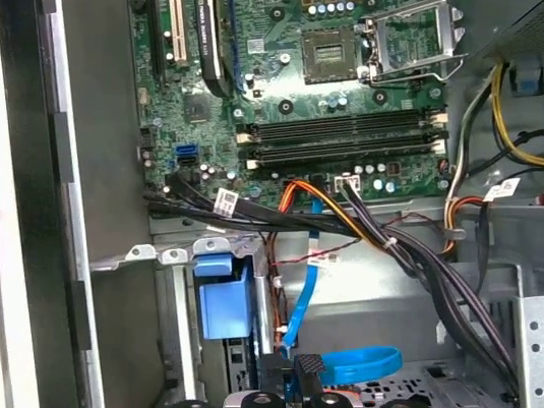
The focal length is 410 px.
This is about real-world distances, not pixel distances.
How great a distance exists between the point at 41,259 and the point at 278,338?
154 millimetres

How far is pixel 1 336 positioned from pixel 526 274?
41.8 cm

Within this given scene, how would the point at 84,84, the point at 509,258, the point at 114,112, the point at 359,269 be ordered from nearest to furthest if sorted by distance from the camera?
1. the point at 84,84
2. the point at 509,258
3. the point at 114,112
4. the point at 359,269

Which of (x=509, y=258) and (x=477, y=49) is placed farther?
(x=477, y=49)

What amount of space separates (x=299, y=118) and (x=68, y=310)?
0.728 ft

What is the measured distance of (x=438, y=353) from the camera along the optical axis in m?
0.338

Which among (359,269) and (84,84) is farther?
(359,269)

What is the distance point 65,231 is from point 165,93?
18.3cm

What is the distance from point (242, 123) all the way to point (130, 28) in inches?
4.94

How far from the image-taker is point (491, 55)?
28.8 cm

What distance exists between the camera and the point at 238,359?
0.631 ft

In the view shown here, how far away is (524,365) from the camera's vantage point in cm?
17.9

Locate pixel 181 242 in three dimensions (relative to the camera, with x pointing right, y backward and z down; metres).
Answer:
(-0.077, -0.339, 0.033)

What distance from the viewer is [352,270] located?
0.342 meters

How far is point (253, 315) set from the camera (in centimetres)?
19.8

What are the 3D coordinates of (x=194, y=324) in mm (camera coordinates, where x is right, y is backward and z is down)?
(-38, -194, 59)

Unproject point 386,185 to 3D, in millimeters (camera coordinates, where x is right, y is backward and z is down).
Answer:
(89, -315, -14)

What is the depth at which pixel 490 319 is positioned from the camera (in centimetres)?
23.1

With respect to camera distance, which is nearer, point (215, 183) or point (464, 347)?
point (464, 347)

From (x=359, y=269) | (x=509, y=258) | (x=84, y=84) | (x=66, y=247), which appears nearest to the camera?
(x=66, y=247)

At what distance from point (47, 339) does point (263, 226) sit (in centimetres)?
14.2

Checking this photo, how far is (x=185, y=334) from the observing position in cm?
19.0

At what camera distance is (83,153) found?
0.200 meters
